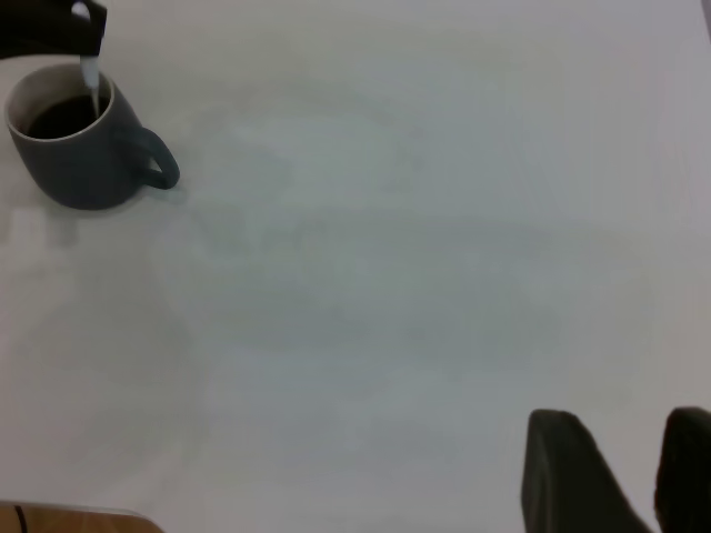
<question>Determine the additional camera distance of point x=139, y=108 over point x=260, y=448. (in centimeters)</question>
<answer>15.9</answer>
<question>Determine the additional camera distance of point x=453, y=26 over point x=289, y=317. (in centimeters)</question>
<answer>16.3</answer>
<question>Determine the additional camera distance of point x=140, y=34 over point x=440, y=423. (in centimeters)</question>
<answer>20.0</answer>
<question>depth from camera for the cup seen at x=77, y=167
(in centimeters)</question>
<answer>52.4</answer>
